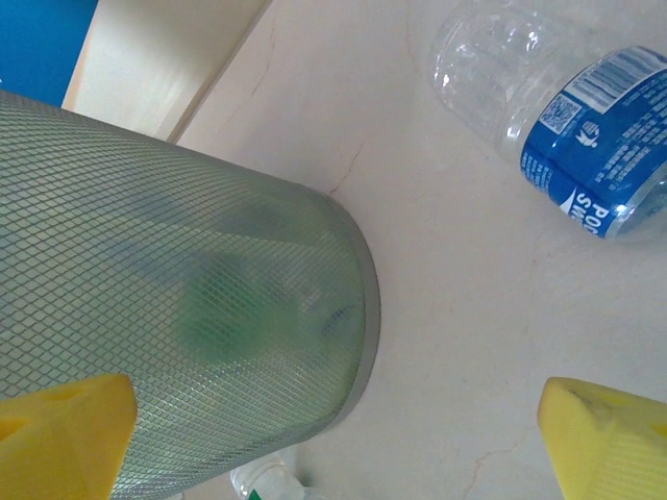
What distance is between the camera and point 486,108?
0.185 m

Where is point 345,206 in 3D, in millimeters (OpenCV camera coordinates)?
(11, -34, 319)

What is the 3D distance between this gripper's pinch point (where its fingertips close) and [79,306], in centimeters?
11.2

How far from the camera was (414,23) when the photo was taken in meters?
0.283

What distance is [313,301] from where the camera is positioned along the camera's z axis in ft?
0.798

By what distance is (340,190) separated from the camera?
0.323 meters

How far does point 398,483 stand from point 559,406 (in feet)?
0.707

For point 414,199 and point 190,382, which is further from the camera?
point 414,199

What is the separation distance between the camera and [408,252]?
27.3 centimetres

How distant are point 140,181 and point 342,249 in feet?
0.438

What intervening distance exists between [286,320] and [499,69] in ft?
0.531

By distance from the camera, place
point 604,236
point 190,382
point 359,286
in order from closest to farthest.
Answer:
point 604,236
point 190,382
point 359,286

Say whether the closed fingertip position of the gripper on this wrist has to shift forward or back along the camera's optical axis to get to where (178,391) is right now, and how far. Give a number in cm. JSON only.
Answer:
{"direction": "forward", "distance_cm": 8.3}

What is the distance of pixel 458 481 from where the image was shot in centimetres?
23.7

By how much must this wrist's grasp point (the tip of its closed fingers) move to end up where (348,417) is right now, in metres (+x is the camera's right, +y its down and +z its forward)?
(0.011, 0.089, 0.206)

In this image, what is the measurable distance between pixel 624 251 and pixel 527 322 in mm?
57

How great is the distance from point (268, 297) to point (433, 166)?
0.441 feet

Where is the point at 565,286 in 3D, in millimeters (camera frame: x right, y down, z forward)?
(117, 19, 204)

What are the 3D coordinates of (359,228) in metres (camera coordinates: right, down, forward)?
(0.020, -0.016, 0.306)

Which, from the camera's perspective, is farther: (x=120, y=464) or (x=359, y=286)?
(x=359, y=286)

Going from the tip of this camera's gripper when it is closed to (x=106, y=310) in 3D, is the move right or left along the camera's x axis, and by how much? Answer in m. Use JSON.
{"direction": "left", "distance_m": 0.089}

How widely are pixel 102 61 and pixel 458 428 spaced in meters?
0.514

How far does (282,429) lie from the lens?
0.795 ft

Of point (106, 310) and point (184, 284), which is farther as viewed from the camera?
point (184, 284)

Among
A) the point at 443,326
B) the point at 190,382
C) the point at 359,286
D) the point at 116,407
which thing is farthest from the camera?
the point at 359,286

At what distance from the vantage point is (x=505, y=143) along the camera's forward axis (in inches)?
7.09

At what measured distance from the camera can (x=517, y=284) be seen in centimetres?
22.1
